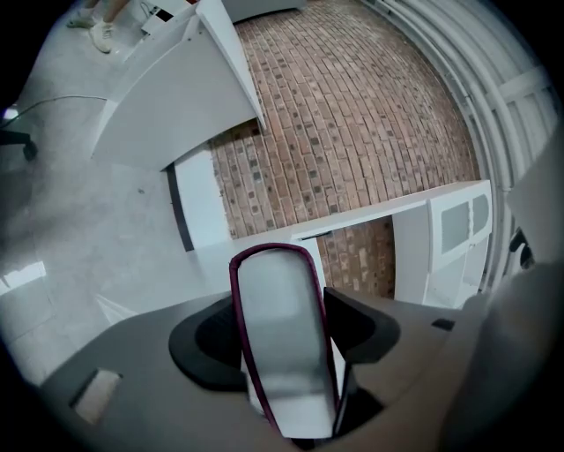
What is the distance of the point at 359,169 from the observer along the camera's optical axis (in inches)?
25.01

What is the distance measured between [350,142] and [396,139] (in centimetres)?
31.3

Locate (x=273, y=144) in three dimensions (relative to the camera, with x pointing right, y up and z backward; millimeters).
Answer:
(-57, 434, -668)

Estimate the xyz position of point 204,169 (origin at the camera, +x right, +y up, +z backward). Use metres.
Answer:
(-0.480, 0.322, -0.702)

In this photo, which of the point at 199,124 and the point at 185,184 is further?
the point at 185,184

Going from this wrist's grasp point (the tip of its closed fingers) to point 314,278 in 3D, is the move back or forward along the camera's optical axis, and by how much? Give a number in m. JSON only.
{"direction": "back", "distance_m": 0.023}

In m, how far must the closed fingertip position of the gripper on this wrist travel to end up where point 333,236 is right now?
0.646

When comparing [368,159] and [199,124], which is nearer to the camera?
[199,124]

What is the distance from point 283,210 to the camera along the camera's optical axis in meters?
0.715

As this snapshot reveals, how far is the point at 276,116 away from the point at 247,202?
0.522 m

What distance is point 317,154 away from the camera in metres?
0.652

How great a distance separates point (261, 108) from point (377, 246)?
106.1cm

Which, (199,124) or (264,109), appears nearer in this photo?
(199,124)

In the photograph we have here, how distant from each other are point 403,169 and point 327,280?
79.8 cm

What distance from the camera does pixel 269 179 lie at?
699 mm

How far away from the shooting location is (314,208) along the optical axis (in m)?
0.695

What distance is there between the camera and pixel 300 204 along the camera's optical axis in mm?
700

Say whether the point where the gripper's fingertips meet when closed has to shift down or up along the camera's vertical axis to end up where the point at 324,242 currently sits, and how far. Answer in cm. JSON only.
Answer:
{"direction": "down", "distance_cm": 4.9}

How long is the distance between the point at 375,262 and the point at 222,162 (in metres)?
1.088

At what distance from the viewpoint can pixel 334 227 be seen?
39.5 cm

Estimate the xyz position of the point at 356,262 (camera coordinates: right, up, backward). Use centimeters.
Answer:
(42.0, -22.7, -70.4)

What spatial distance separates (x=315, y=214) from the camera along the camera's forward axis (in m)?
0.699

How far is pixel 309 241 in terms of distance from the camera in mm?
639

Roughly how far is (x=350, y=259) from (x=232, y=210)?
73.9 cm

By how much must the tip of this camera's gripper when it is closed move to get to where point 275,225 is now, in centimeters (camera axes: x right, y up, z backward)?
(-5.5, 4.3, -62.1)
